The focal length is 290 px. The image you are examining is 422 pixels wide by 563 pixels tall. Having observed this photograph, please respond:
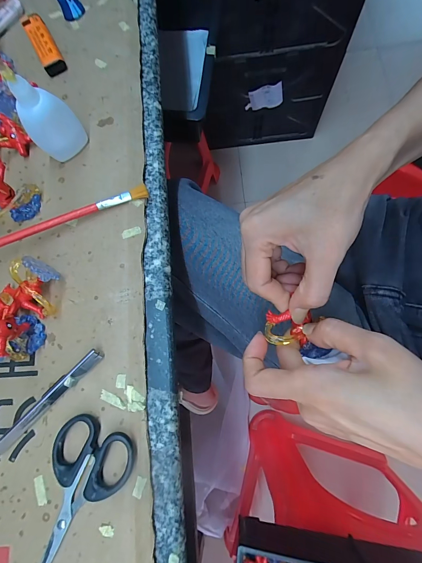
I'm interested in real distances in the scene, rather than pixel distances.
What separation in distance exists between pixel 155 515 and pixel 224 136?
1.100 meters

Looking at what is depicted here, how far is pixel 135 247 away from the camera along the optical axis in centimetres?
27.4

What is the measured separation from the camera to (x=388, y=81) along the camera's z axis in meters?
1.170

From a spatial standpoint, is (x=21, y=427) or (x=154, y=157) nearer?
(x=21, y=427)

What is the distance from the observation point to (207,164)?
988mm

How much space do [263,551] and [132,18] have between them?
2.157 feet

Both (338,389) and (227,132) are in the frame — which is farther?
(227,132)

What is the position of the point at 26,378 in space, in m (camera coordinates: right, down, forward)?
(-0.164, 0.086, 0.256)

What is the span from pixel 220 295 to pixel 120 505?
213 mm

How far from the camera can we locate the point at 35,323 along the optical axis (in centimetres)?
26.3

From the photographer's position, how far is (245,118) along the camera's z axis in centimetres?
98.5

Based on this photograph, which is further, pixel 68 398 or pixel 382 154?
pixel 68 398

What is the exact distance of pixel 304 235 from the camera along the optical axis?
0.188 m

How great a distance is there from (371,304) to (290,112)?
908 millimetres

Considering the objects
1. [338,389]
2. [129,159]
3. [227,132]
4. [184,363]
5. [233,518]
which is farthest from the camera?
[227,132]

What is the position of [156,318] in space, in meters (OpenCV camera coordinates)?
(-0.050, 0.034, 0.264)

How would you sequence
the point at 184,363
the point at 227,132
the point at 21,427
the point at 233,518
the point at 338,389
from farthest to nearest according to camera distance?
the point at 227,132 → the point at 233,518 → the point at 184,363 → the point at 21,427 → the point at 338,389

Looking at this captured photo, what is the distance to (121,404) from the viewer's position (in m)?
0.244

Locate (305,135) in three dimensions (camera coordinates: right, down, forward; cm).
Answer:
(35.9, -55.1, 109.2)

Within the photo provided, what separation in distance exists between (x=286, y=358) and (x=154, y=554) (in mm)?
184

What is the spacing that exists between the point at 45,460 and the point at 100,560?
85mm

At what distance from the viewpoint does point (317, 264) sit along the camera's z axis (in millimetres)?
184

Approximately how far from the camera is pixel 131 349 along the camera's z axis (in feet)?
0.825
